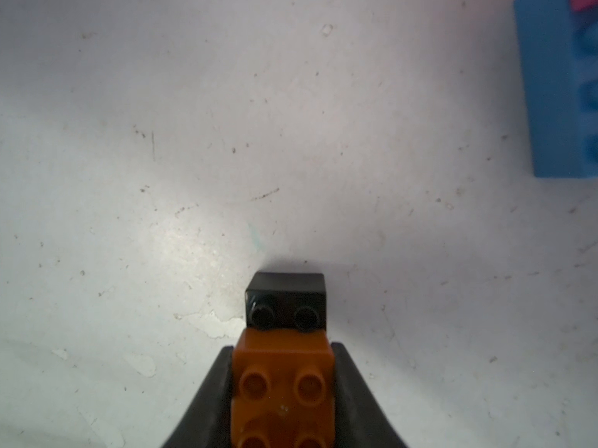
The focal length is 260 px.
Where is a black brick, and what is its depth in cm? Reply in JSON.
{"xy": [287, 302], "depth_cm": 9.7}
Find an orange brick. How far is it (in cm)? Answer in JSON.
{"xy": [283, 390], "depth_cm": 7.9}
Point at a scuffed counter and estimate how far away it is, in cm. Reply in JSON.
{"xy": [115, 146], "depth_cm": 12.1}
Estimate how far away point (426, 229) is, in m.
0.112
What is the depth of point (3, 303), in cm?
13.8
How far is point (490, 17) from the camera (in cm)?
9.9
